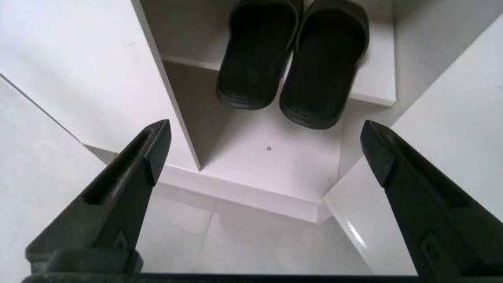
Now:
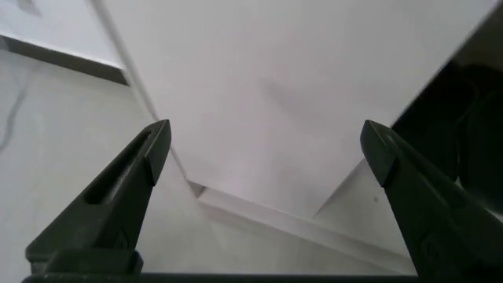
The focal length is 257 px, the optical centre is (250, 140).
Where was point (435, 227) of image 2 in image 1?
on the gripper
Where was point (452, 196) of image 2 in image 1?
on the gripper
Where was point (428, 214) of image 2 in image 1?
on the gripper
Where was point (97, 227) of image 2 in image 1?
on the gripper
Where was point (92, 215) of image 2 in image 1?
on the gripper
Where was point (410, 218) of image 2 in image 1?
on the gripper
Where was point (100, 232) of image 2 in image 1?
on the gripper
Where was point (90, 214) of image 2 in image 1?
on the gripper
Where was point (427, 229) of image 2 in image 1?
on the gripper
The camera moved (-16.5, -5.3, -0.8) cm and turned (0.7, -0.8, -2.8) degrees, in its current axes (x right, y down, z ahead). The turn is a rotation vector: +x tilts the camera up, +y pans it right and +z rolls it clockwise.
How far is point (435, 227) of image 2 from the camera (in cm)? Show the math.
Match in image 1: it moves with the camera, so can't triangulate
Depth ≈ 7.5 cm
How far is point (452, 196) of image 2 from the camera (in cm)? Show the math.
Match in image 1: it moves with the camera, so can't triangulate
Depth ≈ 7.7 cm
